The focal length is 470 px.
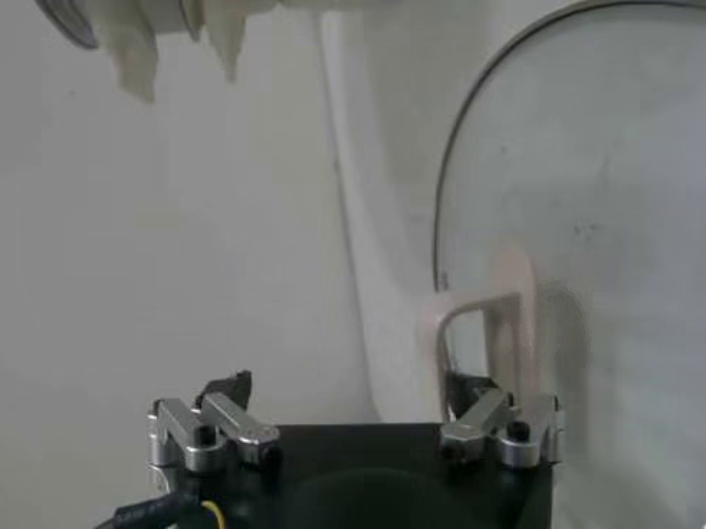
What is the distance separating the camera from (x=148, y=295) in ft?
1.970

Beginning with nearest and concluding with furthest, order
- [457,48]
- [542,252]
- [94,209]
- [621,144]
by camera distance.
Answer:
[621,144], [542,252], [457,48], [94,209]

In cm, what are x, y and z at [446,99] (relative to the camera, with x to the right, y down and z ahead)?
(5.9, -10.4, 30.4)

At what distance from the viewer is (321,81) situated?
2.123 feet

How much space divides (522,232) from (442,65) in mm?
123

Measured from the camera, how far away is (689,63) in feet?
0.504

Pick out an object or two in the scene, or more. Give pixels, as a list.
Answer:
- glass (634, 216)

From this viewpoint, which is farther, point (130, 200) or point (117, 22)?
point (130, 200)

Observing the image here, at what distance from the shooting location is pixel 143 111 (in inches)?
23.03

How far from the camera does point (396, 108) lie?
0.395 m

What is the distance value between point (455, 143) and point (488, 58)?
0.198 feet

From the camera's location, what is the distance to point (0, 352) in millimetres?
556

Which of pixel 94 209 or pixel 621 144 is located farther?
pixel 94 209

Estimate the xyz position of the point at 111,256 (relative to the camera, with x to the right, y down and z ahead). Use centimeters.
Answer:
(-31.0, -1.0, 58.5)

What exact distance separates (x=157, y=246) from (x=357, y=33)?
1.170 feet

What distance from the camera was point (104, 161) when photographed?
57.6 cm

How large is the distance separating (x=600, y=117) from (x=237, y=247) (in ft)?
1.668

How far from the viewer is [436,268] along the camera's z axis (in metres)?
0.369
